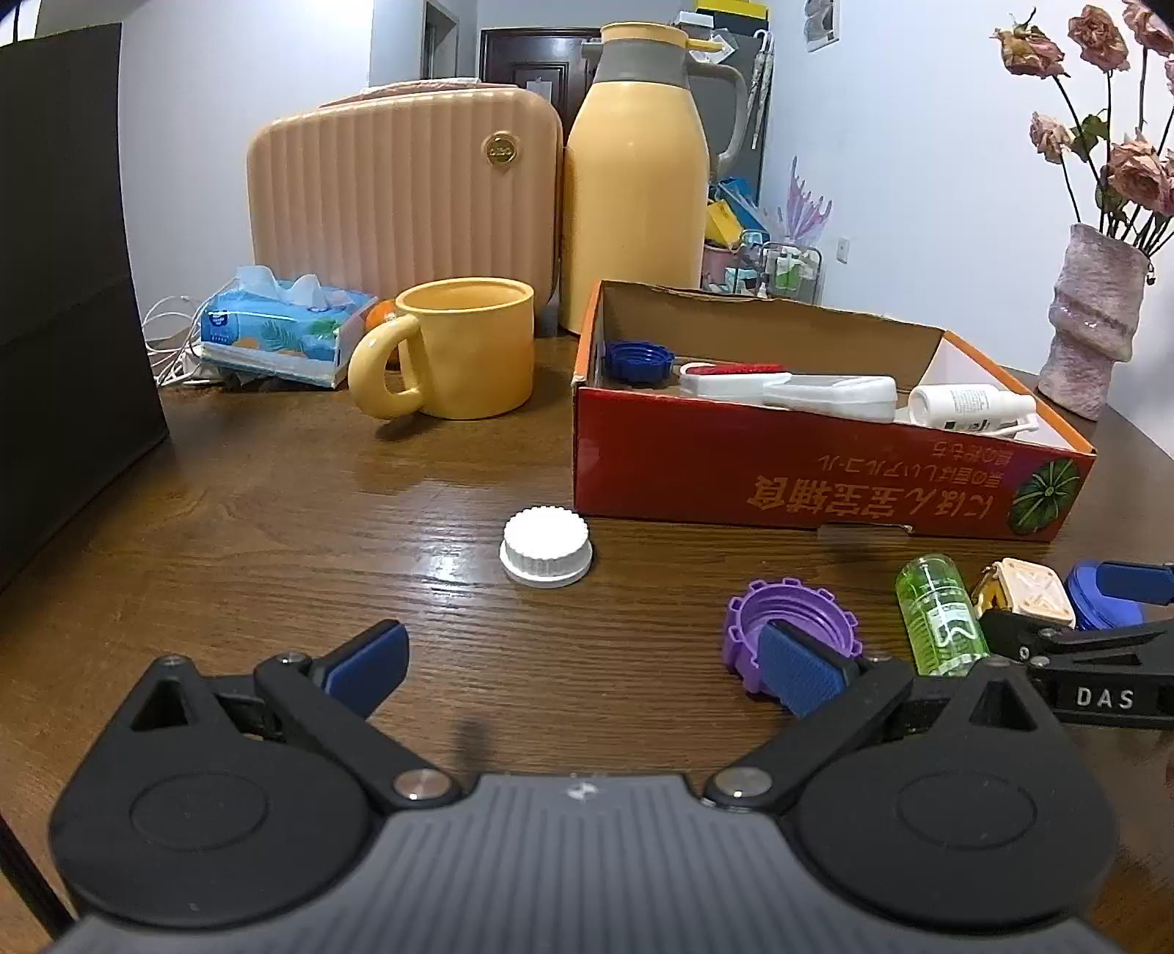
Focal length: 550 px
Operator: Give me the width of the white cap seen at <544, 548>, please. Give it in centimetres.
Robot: 4 centimetres
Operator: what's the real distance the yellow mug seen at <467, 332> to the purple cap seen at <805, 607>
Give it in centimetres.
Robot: 25 centimetres
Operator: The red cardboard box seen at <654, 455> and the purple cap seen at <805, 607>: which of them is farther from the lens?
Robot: the red cardboard box
